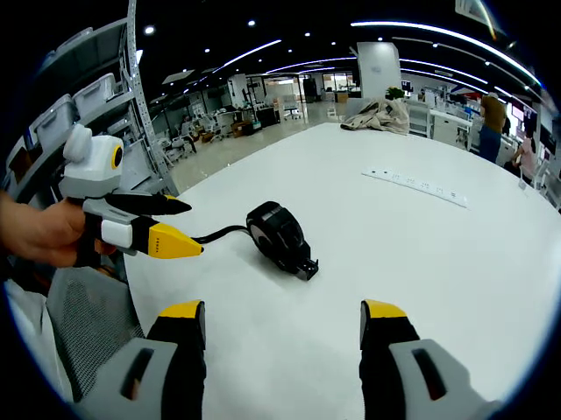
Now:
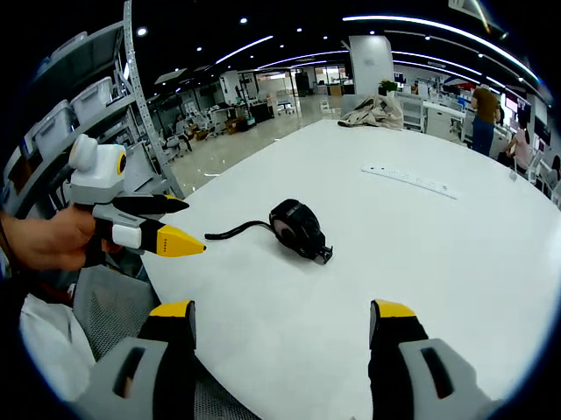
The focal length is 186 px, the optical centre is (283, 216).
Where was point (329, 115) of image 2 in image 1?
[334, 121]
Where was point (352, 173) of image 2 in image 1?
[351, 177]
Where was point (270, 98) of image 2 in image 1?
[277, 103]
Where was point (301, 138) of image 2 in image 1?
[300, 140]
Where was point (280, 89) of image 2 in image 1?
[288, 94]
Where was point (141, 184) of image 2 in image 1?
[138, 182]
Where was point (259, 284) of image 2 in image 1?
[231, 297]
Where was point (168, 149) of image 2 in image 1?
[173, 149]
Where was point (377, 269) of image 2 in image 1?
[370, 289]
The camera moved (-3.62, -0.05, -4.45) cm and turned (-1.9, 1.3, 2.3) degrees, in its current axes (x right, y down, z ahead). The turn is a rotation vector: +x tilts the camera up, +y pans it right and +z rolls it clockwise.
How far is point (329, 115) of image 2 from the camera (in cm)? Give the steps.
Match in image 1: (334, 121)
Lens distortion: too large to triangulate
Estimated depth ≈ 408.4 cm
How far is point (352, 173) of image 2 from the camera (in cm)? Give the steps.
Match in image 1: (351, 177)
Lens distortion: small
Corrected for the turn = (351, 177) rotated by (1.9, -1.3, -2.3) degrees = (345, 168)
Disparity in x = 345 - 352 = -7 px, too small to triangulate
Estimated depth ≈ 49.1 cm
